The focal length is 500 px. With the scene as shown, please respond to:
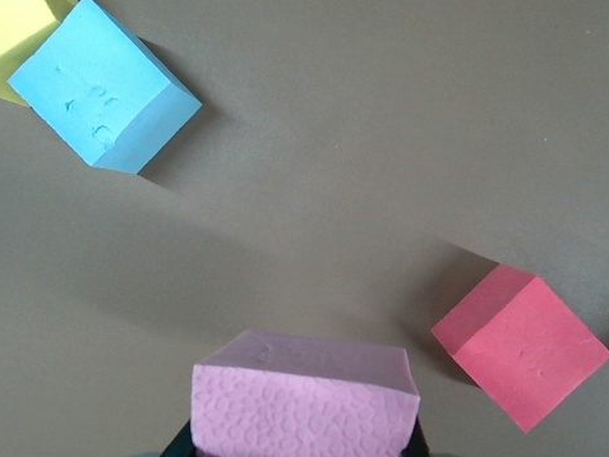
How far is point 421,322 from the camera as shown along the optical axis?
1.020 feet

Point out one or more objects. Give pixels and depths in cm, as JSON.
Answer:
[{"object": "pink block", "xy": [301, 425], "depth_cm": 12.2}]

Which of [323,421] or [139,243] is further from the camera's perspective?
[139,243]

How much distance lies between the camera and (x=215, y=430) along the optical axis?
0.405 ft

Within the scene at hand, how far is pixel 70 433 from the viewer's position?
0.333 m

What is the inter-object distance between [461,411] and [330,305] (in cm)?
11.1

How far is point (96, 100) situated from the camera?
0.261 meters

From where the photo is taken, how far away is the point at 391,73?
306mm

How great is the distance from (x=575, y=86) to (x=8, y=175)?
1.179ft

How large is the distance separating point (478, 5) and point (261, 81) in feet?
0.456

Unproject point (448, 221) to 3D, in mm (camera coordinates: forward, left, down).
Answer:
(307, -91, -4)

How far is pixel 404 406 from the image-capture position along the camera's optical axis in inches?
4.72

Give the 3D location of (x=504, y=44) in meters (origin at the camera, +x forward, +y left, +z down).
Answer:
(0.299, -0.122, -0.112)

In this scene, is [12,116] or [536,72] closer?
[536,72]

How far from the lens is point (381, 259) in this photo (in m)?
0.311

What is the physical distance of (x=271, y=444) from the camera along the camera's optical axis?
122 millimetres

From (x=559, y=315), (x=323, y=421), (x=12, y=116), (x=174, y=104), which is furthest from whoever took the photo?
(x=12, y=116)

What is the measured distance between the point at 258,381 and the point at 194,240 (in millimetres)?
207
